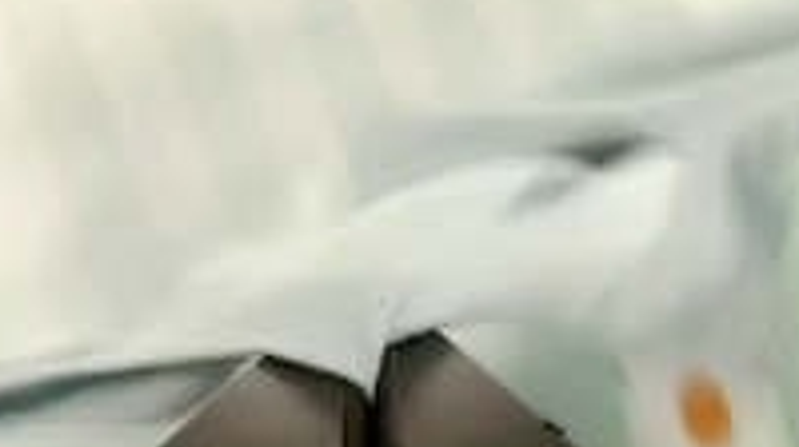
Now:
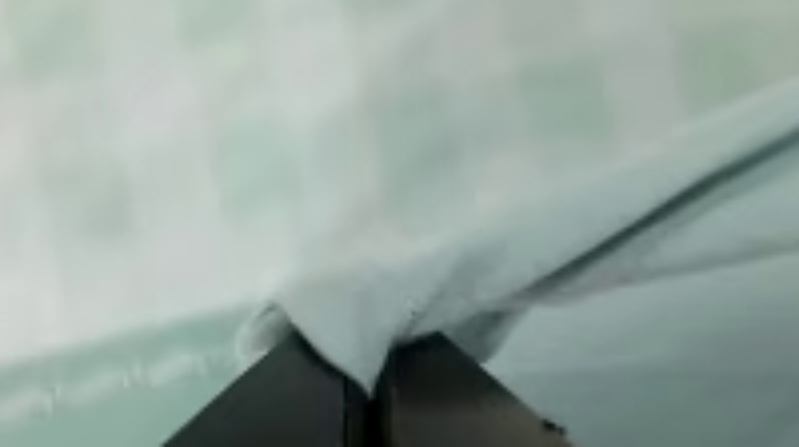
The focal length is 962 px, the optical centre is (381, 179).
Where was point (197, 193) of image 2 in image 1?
out of view
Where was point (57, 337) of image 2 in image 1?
out of view
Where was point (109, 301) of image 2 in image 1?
out of view
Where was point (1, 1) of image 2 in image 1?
out of view
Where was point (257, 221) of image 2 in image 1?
out of view
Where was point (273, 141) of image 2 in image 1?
out of view
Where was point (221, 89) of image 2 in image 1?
out of view
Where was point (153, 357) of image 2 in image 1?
out of view
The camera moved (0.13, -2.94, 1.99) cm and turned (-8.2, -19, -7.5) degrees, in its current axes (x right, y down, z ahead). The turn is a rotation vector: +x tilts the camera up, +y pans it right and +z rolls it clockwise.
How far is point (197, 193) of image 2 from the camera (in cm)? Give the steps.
Same point in image 1: out of view, so can't triangulate
Estimated depth ≈ 45.2 cm
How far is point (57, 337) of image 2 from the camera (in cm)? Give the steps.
Same point in image 1: out of view, so can't triangulate
Estimated depth ≈ 43.8 cm
